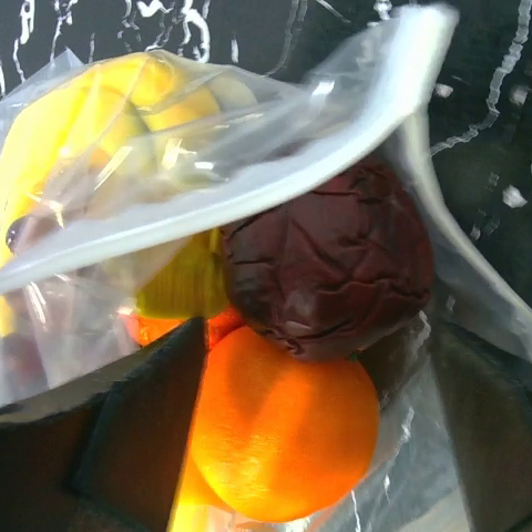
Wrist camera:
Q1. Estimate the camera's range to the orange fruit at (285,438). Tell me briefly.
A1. The orange fruit at (285,438) sits 14.2 cm from the camera.

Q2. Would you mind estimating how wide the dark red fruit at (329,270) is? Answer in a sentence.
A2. The width across the dark red fruit at (329,270) works out to 6.5 cm.

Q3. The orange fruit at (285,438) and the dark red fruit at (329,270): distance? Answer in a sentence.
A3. The distance from the orange fruit at (285,438) to the dark red fruit at (329,270) is 5.8 cm.

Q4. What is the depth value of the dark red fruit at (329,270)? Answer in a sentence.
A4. The camera sees the dark red fruit at (329,270) at a depth of 12.8 cm.

